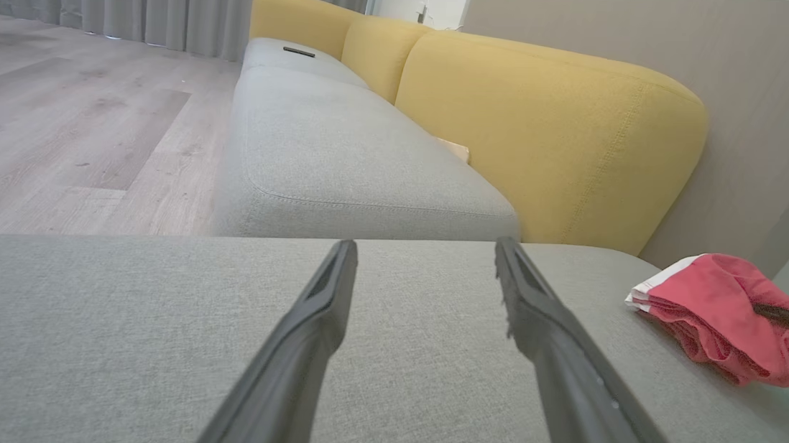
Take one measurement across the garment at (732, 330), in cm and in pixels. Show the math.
Physical size ≈ 9.8 cm
Endpoints: (707, 363), (770, 281)
Apparent size = √((770 − 707)² + (363 − 281)²) = 103 px
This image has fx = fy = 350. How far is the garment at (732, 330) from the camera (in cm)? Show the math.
Depth = focal length × physical size / apparent size = 350 × 9.8 / 103 = 33.3 cm
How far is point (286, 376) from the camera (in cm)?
6.4
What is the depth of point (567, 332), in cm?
7.0
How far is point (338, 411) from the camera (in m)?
0.20
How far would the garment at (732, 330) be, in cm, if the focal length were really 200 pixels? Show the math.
Depth = focal length × physical size / apparent size = 200 × 9.8 / 103 = 19.0 cm
